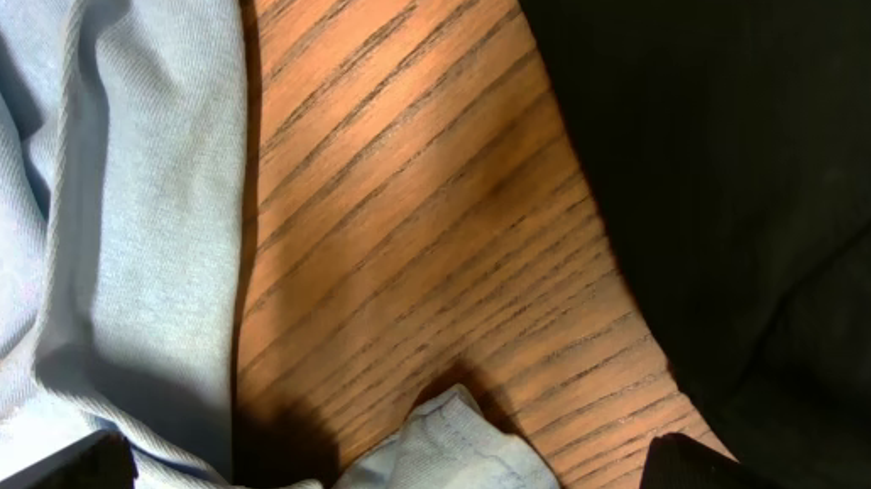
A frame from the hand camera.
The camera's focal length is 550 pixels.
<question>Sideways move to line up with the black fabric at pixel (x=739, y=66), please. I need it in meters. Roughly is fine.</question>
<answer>0.08 meters right</answer>
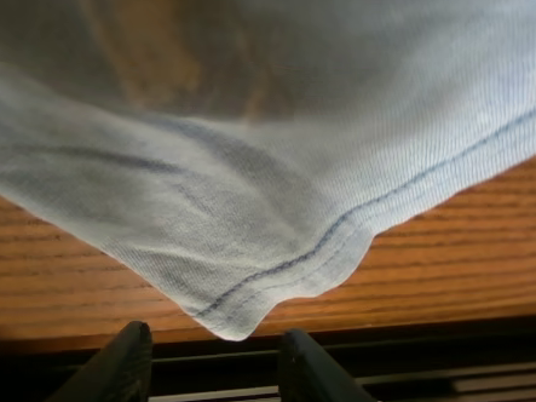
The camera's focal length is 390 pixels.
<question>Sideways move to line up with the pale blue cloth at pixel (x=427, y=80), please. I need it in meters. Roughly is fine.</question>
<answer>0.04 meters right</answer>
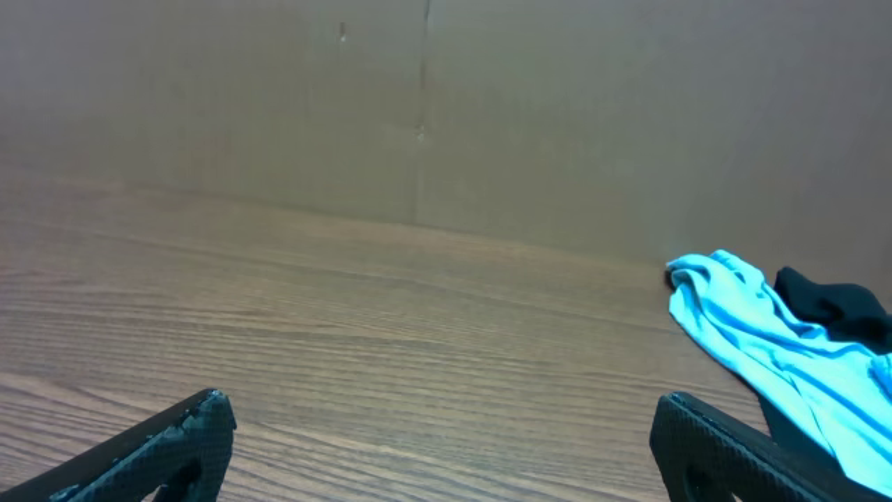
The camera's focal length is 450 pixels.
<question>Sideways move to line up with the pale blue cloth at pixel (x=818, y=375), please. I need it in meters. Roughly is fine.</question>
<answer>0.32 meters right</answer>
